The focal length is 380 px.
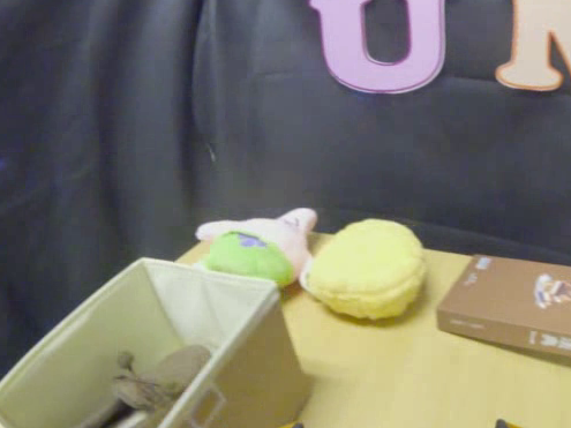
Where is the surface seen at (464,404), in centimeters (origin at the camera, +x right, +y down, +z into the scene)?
(18.4, 23.4, 32.4)

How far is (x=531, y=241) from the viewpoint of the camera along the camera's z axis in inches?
25.39

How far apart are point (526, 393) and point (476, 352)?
91 millimetres

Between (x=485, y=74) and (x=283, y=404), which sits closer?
(x=283, y=404)

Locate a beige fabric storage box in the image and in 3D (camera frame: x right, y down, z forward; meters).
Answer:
[239,381], at (-0.046, 0.152, 0.283)

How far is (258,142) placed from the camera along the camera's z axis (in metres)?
0.94

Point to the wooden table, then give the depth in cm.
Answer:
(406, 411), 33.8 cm

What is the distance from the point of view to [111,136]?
2.666ft

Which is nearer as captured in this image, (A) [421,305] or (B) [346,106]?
(A) [421,305]

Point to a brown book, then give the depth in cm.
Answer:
[539,307], 37.2 cm

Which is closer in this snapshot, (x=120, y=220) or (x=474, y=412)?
(x=474, y=412)

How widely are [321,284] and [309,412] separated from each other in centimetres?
19.1

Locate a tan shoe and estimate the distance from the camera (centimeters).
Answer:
[129,410], 33.9 centimeters

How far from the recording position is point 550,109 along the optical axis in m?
0.54

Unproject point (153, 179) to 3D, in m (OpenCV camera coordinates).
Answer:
(-0.331, -0.109, 0.905)

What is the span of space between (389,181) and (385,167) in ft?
0.12

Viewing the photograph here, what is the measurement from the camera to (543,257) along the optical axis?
25.08 inches

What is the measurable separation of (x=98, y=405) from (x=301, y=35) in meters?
0.84

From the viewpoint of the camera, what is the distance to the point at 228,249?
56.0cm

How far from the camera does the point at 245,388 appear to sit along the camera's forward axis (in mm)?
290

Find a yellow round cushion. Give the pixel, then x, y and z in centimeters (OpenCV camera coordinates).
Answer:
[367,269], at (10.3, 8.0, 46.8)

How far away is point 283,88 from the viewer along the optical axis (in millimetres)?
845
